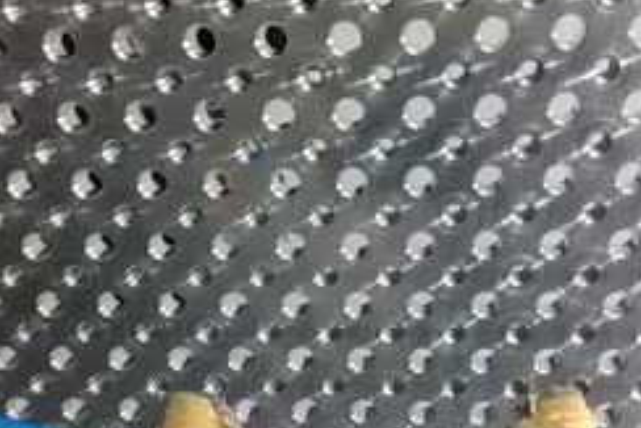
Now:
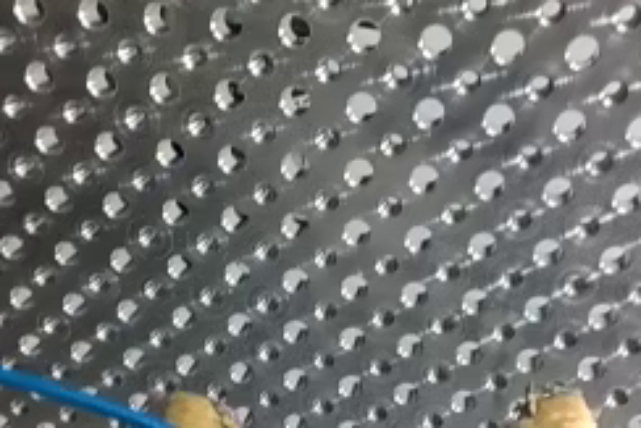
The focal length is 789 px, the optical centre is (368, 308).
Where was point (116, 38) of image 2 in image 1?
[86, 68]
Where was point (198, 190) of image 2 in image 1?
[185, 220]
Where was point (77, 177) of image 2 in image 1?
[55, 221]
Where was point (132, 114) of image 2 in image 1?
[108, 147]
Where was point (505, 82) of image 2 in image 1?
[494, 71]
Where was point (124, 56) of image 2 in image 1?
[95, 87]
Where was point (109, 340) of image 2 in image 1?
[103, 392]
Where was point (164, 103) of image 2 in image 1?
[141, 132]
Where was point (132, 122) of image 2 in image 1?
[109, 155]
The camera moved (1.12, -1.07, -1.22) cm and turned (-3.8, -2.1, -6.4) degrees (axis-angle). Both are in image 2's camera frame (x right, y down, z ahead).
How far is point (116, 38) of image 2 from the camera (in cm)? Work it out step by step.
In image 1: (86, 68)
Lens distortion: small
Corrected for the turn = (86, 68) rotated by (3.8, 2.1, 6.4) degrees = (143, -16)
Shift in y = -16 - 38 = -54 px
Pixels from centre = -16 - 308 = -324 px
Depth = (focal length * move down - pixels from centre * move ahead) / shift = (789 * (-1.07) - (-324) * (-1.22)) / (-54) = (-844.23 - 395.28) / (-54) = -1239.51 / (-54) = 23.0 cm
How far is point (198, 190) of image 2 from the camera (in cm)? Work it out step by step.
In image 1: (185, 220)
Lens distortion: small
Corrected for the turn = (185, 220) rotated by (3.8, 2.1, 6.4) degrees = (227, 149)
Shift in y = 149 - 190 = -41 px
Pixels from centre = 149 - 308 = -159 px
Depth = (focal length * move down - pixels from centre * move ahead) / shift = (789 * (-1.07) - (-159) * (-1.22)) / (-41) = (-844.23 - 193.98) / (-41) = -1038.21 / (-41) = 25.3 cm
